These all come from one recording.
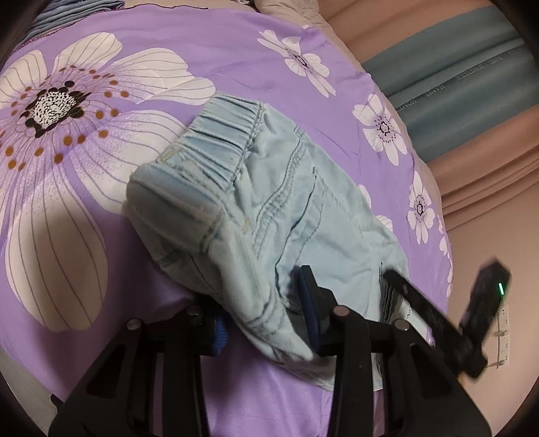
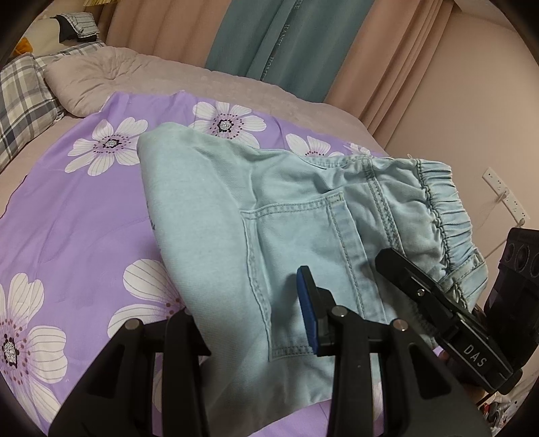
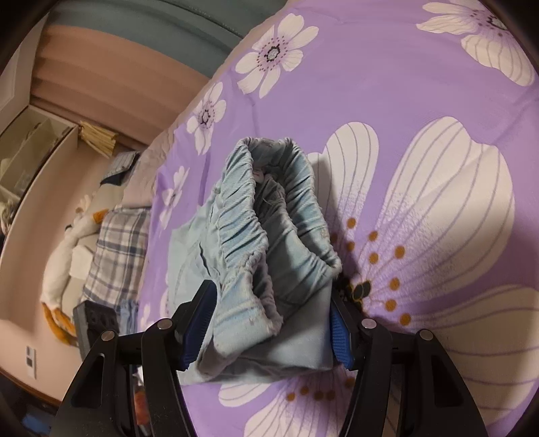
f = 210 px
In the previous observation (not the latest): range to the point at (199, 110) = 497 mm
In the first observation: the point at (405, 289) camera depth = 180 mm
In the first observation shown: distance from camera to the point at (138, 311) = 70 mm
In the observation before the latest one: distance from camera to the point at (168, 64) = 771 mm
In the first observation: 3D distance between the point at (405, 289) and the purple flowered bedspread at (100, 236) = 257 mm
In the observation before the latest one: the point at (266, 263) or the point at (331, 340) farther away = the point at (266, 263)
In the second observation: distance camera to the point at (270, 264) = 134 mm
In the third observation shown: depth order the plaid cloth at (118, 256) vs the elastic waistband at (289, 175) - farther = the plaid cloth
